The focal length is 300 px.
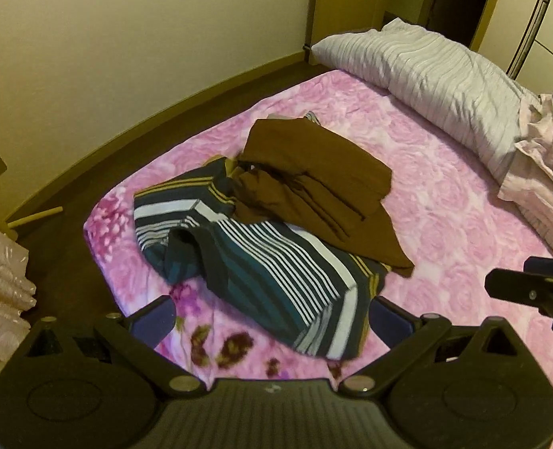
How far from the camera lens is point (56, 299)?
93.6 cm

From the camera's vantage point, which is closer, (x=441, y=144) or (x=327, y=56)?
(x=441, y=144)

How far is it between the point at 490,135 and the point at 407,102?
0.816 ft

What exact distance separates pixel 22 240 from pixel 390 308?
1.579 meters

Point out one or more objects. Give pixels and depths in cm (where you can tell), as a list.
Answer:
- pale pink quilt (552, 180)
- pink floral bed (460, 220): 57.0 cm
- dark striped garment (273, 276): 41.2 cm
- wall (121, 53): 96.4 cm
- brown garment (321, 180): 46.6 cm
- grey-white pillow (432, 77): 63.5 cm

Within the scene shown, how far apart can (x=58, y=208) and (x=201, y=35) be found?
1.059 metres

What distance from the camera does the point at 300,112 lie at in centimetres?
66.8

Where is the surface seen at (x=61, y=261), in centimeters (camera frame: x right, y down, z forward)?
(-91.9, 15.5, 102.6)

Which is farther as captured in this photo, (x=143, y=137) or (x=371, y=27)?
(x=371, y=27)

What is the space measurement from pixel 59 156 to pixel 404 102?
1405mm

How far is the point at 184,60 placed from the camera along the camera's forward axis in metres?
1.211

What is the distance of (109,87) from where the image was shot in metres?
1.044

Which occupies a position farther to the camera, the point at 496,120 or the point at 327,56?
the point at 327,56

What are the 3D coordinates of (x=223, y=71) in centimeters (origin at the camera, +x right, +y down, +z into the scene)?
(-27.9, -81.9, 141.6)

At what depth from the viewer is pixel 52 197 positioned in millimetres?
1188

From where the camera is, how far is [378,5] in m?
1.626

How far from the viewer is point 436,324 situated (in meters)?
0.083

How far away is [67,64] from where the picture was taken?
821 millimetres
